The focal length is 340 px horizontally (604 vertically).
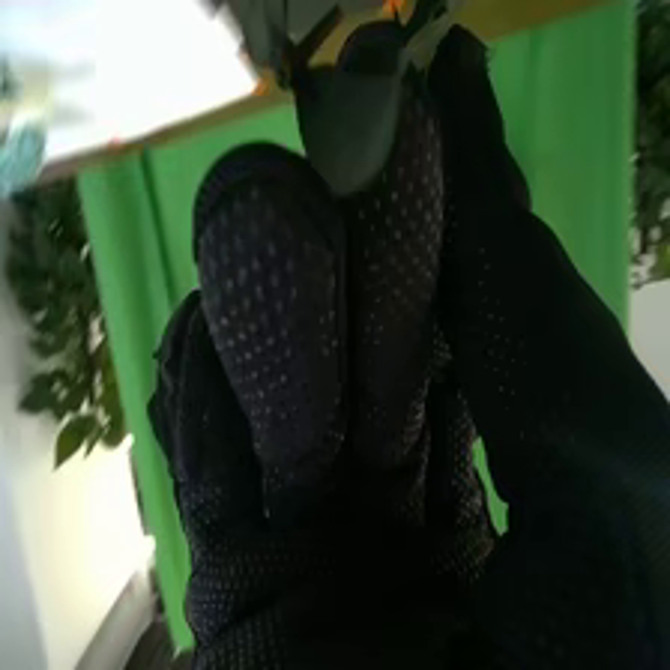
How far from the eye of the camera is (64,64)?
0.223 m

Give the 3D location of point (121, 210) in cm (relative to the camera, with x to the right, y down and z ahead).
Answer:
(-81.8, -25.9, 126.3)

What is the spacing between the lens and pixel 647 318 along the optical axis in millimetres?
2412

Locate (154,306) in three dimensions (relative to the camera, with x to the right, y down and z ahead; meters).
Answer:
(-0.719, -0.058, 1.312)

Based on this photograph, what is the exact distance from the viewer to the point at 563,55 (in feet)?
3.574

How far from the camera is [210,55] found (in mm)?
263

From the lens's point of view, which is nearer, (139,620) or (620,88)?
(620,88)

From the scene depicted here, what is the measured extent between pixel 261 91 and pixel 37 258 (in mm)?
2973

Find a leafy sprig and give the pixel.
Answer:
(351, 127)

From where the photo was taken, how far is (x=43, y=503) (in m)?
2.592

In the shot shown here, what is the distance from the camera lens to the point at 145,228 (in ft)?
4.205

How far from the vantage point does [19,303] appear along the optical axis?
246.9 cm

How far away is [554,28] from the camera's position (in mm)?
1086

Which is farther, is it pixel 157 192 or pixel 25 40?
pixel 157 192

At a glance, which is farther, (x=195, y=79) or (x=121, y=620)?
(x=121, y=620)

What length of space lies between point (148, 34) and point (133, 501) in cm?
400.2

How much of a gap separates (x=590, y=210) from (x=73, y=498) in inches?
144.78

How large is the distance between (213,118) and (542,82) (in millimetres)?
1159
